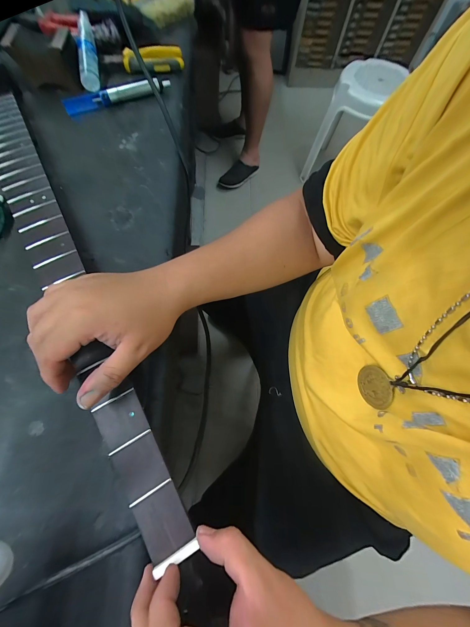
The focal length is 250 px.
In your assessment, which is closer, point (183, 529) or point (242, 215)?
point (183, 529)

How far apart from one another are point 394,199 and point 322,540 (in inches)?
19.69

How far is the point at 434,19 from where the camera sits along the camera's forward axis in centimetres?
144.2

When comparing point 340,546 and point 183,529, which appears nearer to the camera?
point 183,529

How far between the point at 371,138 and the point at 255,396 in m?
0.938

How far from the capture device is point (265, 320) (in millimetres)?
527

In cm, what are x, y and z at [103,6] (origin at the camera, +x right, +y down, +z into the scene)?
(-29.2, -68.2, 54.7)

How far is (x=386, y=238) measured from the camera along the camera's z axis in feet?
0.741

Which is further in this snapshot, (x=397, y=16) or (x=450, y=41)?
(x=397, y=16)

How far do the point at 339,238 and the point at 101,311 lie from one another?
26.5 cm

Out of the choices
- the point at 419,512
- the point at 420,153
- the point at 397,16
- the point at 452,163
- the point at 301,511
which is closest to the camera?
the point at 452,163

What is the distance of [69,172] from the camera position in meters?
0.368

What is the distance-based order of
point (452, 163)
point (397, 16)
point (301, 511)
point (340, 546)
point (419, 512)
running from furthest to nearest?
point (397, 16) → point (301, 511) → point (340, 546) → point (419, 512) → point (452, 163)

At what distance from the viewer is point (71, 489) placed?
0.749 ft

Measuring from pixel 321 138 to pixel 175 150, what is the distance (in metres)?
1.134

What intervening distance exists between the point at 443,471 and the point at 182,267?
28.7 centimetres

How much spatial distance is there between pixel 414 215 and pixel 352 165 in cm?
9.9

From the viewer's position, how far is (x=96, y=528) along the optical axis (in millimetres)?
222

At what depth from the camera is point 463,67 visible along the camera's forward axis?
0.166 meters

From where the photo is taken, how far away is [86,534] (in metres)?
0.221

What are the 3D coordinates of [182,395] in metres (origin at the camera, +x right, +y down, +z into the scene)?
(-0.204, 0.321, 0.963)

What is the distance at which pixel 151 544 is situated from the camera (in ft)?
0.670

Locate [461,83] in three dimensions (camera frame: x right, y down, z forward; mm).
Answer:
(154, -156, 167)
